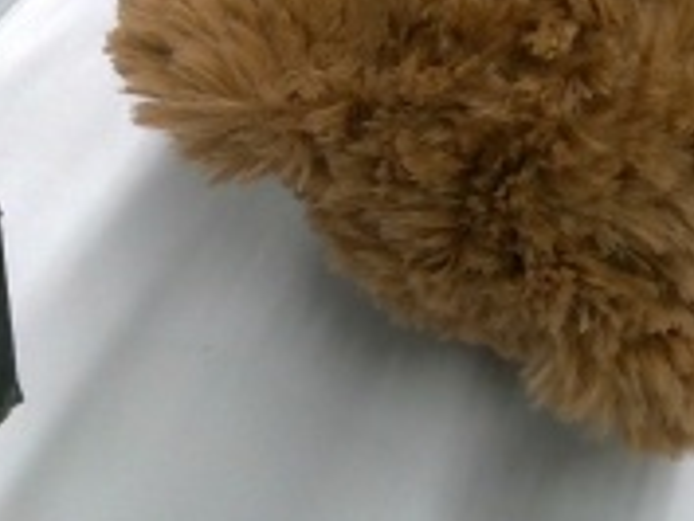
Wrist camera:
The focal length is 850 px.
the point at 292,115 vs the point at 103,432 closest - The point at 292,115
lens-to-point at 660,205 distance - 13.1cm
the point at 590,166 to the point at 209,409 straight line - 11.6cm
